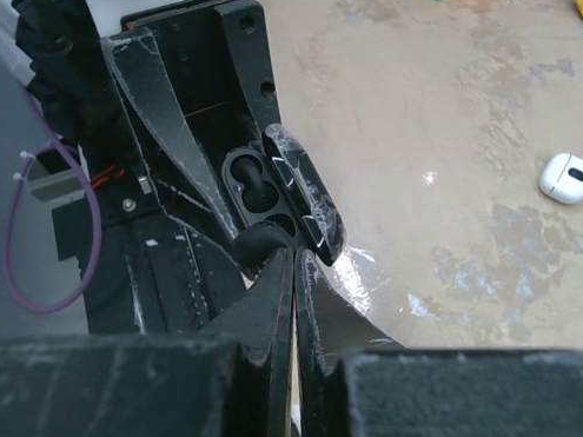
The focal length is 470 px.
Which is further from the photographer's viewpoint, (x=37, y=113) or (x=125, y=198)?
(x=125, y=198)

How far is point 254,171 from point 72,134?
305mm

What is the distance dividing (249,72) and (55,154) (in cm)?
40.0

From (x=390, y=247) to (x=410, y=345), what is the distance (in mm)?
432

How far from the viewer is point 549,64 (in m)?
0.556

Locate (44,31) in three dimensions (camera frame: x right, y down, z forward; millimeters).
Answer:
(-165, -125, 304)

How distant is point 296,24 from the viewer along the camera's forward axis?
62.5 centimetres

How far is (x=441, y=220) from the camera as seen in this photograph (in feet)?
1.531

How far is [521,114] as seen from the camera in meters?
0.522

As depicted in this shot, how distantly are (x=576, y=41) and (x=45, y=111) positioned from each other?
619 mm

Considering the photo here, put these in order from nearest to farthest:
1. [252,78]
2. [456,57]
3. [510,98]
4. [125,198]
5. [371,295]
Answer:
[252,78], [371,295], [125,198], [510,98], [456,57]

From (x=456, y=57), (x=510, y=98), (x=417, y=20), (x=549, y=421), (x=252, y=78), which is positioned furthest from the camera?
(x=417, y=20)

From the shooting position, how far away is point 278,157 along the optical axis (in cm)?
20.1

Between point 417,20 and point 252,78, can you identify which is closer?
point 252,78

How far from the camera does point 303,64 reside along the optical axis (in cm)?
58.7

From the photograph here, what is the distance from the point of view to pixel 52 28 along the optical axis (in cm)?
30.1

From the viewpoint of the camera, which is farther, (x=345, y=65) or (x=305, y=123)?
(x=345, y=65)

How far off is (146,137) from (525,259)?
373mm

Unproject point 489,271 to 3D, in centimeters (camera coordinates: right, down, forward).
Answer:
(18.8, 5.0, 43.7)

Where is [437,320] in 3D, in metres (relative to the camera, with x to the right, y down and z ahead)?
(0.132, 0.093, 0.419)

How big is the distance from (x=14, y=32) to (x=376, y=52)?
41.0 cm

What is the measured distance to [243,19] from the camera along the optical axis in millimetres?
214

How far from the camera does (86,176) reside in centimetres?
51.4
